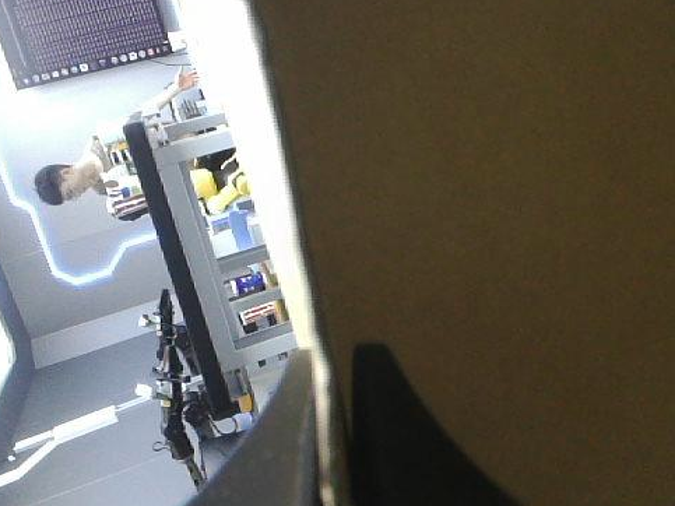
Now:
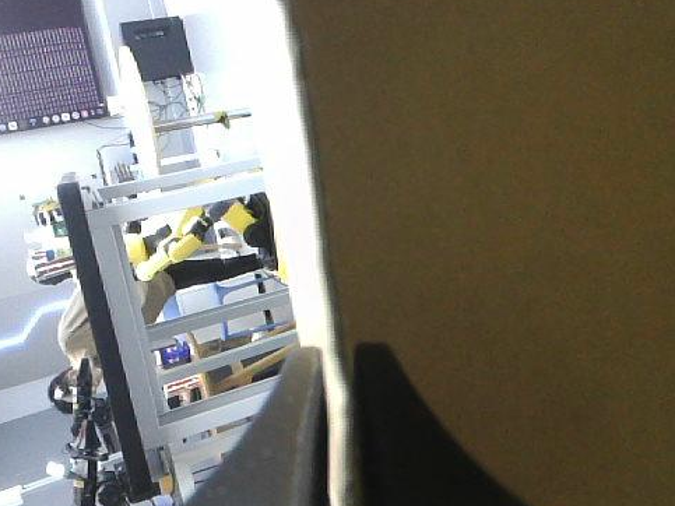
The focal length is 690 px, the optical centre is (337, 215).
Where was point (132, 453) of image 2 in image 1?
[211, 376]
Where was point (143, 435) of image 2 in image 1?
[220, 359]
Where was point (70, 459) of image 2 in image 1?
[156, 381]
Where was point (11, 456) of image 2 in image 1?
[107, 379]
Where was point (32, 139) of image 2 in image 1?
[103, 79]
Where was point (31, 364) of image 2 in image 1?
[120, 294]
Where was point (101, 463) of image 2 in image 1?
[185, 384]
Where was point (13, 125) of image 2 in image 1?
[84, 66]
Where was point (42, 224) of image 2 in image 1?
[116, 163]
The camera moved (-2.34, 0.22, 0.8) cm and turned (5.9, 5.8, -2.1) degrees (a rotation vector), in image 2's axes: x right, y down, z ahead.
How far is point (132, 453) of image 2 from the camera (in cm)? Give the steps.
In image 1: (211, 376)
Lens distortion: small
Without the rotation = (211, 376) rotated by (-5.9, -5.8, 2.1) degrees = (125, 452)
Parallax in x = 125 - 132 = -7 px, too small to triangulate
Estimated depth ≈ 191.5 cm
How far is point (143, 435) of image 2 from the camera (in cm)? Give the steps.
In image 1: (220, 359)
Lens distortion: small
Without the rotation = (220, 359) rotated by (-5.9, -5.8, 2.1) degrees = (135, 433)
Parallax in x = 135 - 143 = -8 px, too small to triangulate
Estimated depth ≈ 192.9 cm
